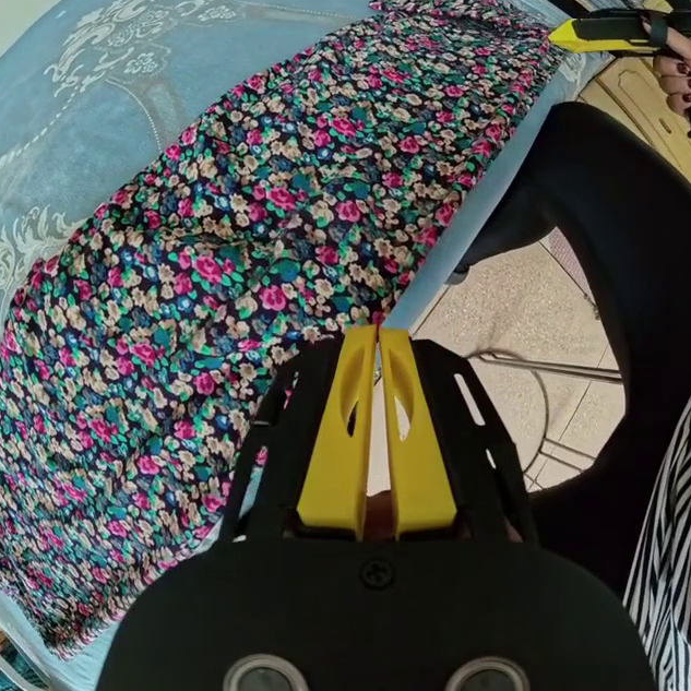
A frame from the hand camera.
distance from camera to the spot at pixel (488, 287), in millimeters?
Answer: Approx. 870 millimeters
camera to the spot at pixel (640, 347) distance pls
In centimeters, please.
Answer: Approx. 23.1 centimeters
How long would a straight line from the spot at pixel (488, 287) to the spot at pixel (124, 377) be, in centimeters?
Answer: Approx. 92.3 centimeters
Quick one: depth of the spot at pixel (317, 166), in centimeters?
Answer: Approx. 22.5 centimeters
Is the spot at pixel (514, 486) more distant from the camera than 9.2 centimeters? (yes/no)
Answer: No
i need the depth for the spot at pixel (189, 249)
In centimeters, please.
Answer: Approx. 21.0 centimeters
